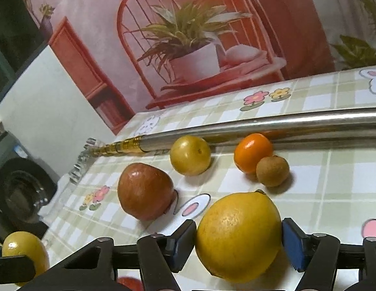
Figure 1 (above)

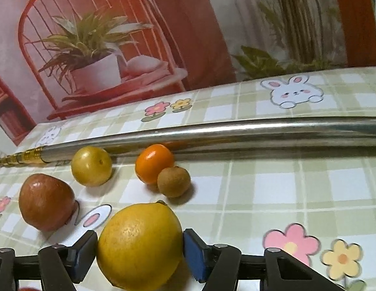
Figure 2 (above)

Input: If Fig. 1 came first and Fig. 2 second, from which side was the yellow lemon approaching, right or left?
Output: right
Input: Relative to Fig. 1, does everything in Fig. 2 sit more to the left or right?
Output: left
